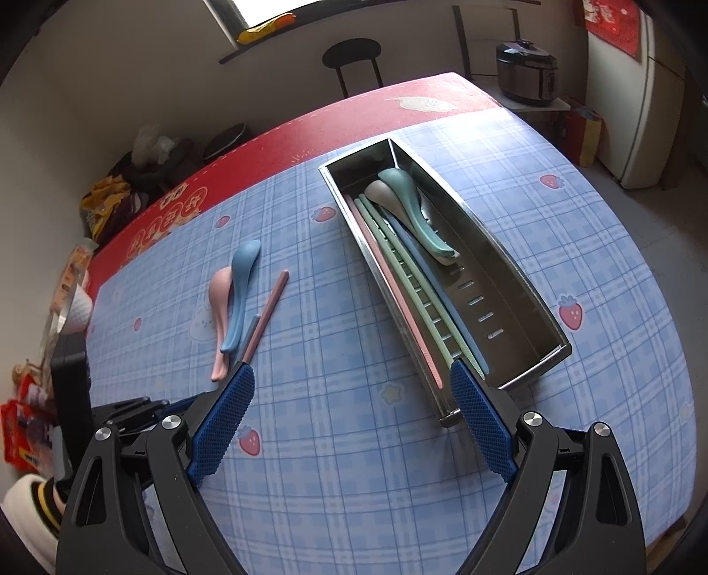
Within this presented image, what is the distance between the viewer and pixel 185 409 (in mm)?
198

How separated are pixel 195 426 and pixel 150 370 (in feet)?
1.06

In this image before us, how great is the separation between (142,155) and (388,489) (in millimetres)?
1334

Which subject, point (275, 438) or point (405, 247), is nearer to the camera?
point (275, 438)

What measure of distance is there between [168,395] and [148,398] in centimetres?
6.6

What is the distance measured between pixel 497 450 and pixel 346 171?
30.0cm

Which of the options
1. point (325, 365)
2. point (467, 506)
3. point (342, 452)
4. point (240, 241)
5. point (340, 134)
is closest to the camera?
point (467, 506)

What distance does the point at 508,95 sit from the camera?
30.04 inches

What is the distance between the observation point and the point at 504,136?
275mm

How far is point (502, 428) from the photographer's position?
0.214 ft

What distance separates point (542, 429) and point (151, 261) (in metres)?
0.57

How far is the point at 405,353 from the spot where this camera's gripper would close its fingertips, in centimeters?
8.4

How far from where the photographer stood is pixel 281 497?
173 mm

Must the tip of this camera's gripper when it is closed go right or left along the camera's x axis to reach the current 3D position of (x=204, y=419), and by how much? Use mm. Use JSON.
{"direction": "left", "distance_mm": 44}

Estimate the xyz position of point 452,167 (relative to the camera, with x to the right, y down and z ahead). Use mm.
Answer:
(118, -145, 275)

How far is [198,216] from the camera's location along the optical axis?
1.362 ft

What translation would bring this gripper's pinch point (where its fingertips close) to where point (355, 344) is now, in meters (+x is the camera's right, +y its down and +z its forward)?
(0.004, 0.004, 0.089)

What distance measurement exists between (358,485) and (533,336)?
0.17m

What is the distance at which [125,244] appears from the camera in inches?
20.84

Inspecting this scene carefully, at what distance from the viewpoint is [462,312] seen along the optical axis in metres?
0.20

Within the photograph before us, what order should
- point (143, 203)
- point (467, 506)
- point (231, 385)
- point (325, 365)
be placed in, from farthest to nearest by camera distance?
point (143, 203) > point (325, 365) > point (467, 506) > point (231, 385)

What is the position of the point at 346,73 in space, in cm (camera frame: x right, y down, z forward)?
(-1.3, -92.8, 87.5)

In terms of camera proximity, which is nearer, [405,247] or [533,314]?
[533,314]

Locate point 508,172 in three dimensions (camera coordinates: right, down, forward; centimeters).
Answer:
(17.8, -13.6, 24.7)

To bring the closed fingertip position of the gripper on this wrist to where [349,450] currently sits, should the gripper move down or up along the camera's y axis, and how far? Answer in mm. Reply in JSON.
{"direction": "down", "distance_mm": 80}

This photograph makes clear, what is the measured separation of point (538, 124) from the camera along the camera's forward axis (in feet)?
3.45

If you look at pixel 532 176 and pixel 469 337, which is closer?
pixel 469 337
